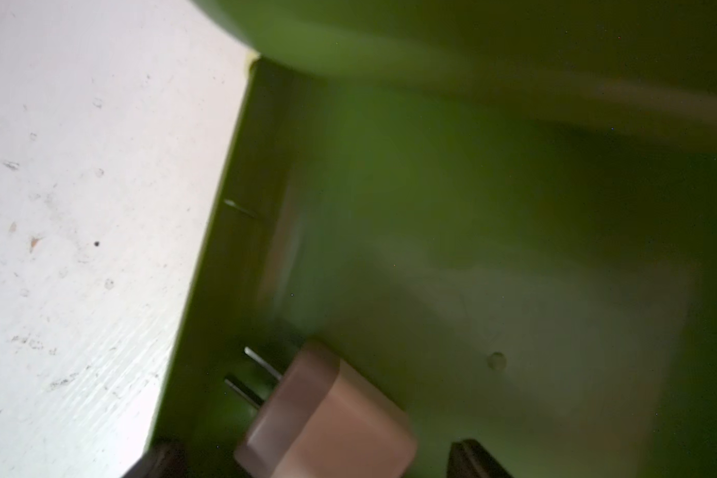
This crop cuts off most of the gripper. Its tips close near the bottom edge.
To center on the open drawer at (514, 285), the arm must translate right.
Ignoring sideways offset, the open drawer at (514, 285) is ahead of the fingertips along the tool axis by 1.9 in.
